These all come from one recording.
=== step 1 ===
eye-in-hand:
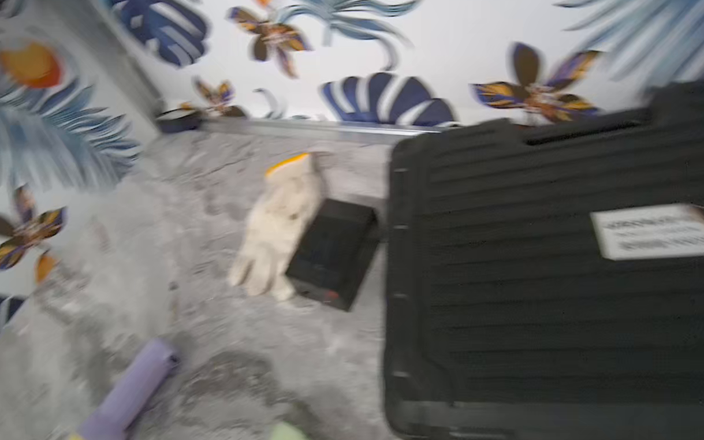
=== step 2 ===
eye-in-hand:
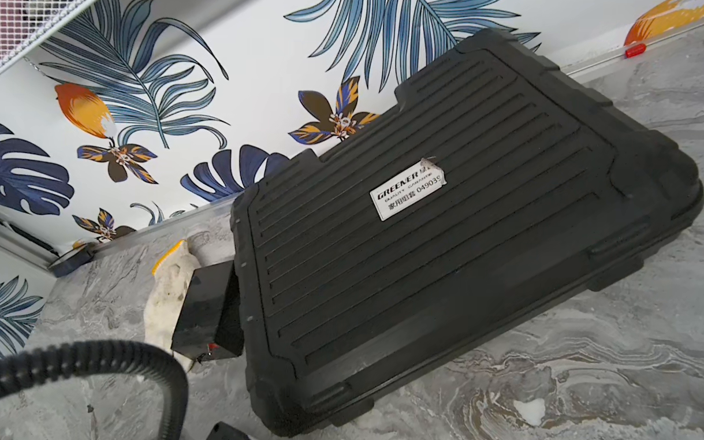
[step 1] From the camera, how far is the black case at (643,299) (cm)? About 26.1 cm
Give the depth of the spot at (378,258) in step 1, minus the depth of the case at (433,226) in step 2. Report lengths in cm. 10.7 cm
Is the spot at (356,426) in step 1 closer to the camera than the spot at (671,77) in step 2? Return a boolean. True
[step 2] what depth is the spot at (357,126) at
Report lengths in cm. About 56.1 cm
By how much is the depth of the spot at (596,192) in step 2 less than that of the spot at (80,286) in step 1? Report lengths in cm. 27.3 cm
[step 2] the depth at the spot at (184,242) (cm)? About 59.4 cm
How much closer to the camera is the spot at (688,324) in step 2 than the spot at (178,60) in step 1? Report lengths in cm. 40.6 cm
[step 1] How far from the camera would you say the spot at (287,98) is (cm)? About 64.3 cm
